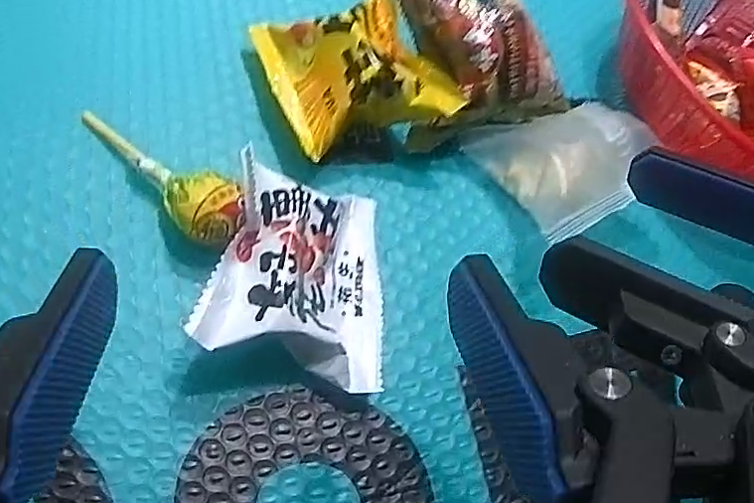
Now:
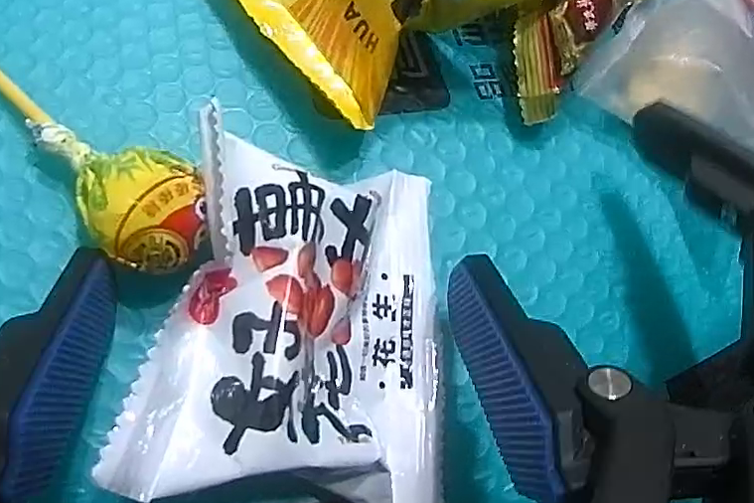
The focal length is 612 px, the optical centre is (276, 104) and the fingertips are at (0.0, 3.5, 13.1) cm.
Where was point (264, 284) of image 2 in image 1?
[277, 237]
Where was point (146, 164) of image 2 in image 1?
[211, 177]
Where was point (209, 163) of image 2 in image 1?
[246, 179]
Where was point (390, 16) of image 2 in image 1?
[348, 98]
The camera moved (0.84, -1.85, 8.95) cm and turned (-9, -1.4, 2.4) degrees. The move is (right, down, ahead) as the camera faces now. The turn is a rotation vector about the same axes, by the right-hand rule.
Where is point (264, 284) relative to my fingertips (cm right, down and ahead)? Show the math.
Match in image 1: (277, 237)
Lens distortion: small
Without the rotation = (277, 237) rotated by (9, 1.4, -2.4) degrees = (295, 138)
Parallax in y = 138 - 284 = -146 px
Pixels from centre = 138 - 104 = 34 px
Depth = (focal length × move down - pixels from centre × move ahead) / parallax = (612 × (-1.85) - 34 × 8.95) / (-146) = (-1132.2 - 304.3) / (-146) = -1436.5 / (-146) = 9.8 cm
Right of the camera = (x - centre x) × depth / focal length = (264 - 276) × 9.8 / 612 = -0.2 cm
Down from the camera = (y - centre y) × depth / focal length = (284 - 104) × 9.8 / 612 = 2.9 cm
Offset = (right, down, depth) - fingertips = (-0.2, 2.9, 9.8) - (0.0, 3.5, 13.1) = (-0.2, -0.6, -3.3) cm
Would closing now pinch that exact spot? maybe
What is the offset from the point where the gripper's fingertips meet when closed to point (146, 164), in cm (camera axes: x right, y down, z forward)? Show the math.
Match in image 1: (211, 177)
Lens distortion: small
Without the rotation = (211, 177) rotated by (9, 1.4, -2.4) degrees = (228, 83)
Parallax in x = 228 - 146 = 82 px
Pixels from centre = 228 - 276 = -48 px
Depth = (focal length × move right - pixels from centre × move ahead) / parallax = (612 × 0.84 - (-48) × 8.95) / 82 = (514.08 - (-429.6)) / 82 = 943.68 / 82 = 11.5 cm
Right of the camera = (x - centre x) × depth / focal length = (146 - 276) × 11.5 / 612 = -2.4 cm
Down from the camera = (y - centre y) × depth / focal length = (164 - 104) × 11.5 / 612 = 1.1 cm
Offset = (right, down, depth) - fingertips = (-2.4, 1.1, 11.5) - (0.0, 3.5, 13.1) = (-2.4, -2.4, -1.6) cm
Would closing now pinch that exact spot? no
